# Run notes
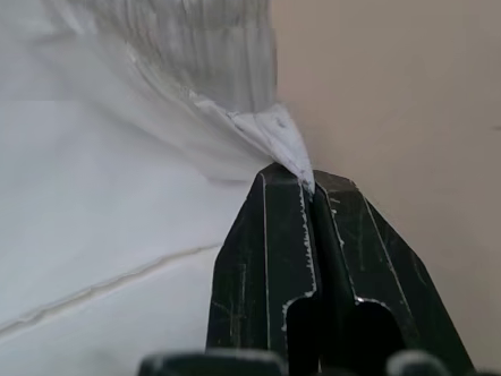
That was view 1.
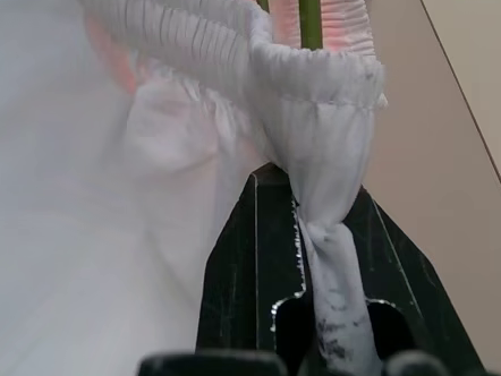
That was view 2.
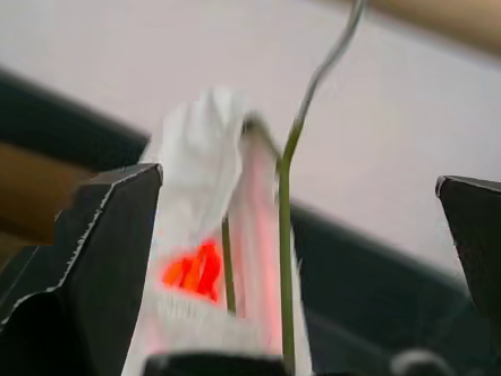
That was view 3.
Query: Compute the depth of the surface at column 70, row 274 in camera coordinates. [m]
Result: about 0.062 m
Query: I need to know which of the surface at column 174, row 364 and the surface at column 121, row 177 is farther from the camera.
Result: the surface at column 121, row 177
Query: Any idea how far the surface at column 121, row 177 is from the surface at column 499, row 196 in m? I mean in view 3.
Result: about 0.071 m
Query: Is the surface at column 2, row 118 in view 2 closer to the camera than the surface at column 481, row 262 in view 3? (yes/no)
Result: no
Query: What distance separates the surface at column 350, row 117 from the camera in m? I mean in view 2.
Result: about 0.062 m
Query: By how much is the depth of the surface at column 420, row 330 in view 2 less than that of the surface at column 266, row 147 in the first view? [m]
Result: 0.027 m
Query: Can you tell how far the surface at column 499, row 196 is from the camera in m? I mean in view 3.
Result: about 0.082 m
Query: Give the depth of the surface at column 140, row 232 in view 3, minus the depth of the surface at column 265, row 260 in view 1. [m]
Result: 0.029 m
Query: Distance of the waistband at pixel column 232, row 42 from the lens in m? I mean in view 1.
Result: about 0.081 m
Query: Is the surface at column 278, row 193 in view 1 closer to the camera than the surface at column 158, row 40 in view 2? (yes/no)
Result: yes
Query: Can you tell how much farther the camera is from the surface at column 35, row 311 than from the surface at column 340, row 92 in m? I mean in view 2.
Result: about 0.132 m
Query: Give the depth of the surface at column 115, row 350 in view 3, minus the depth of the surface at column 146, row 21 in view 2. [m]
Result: -0.023 m
